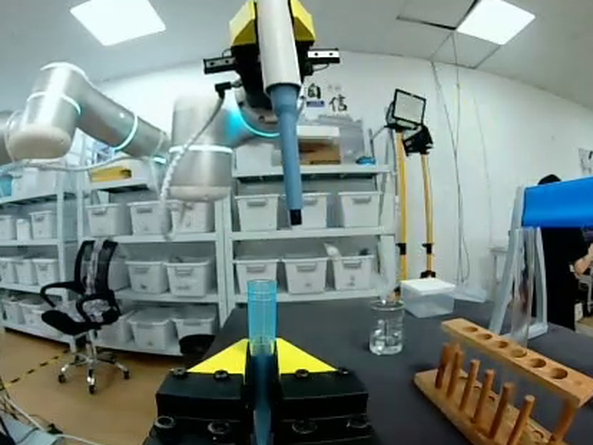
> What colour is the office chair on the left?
The office chair is black.
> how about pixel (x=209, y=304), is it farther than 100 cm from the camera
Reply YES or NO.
YES
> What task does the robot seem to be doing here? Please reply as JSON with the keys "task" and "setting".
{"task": "handling a blue tube with the gripper, near a wooden rack", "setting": "a lab or workshop with storage shelves"}
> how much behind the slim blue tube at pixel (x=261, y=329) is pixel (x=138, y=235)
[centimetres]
181
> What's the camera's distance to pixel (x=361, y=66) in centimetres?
255
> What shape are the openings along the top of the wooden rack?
The openings along the top of the wooden rack are round.
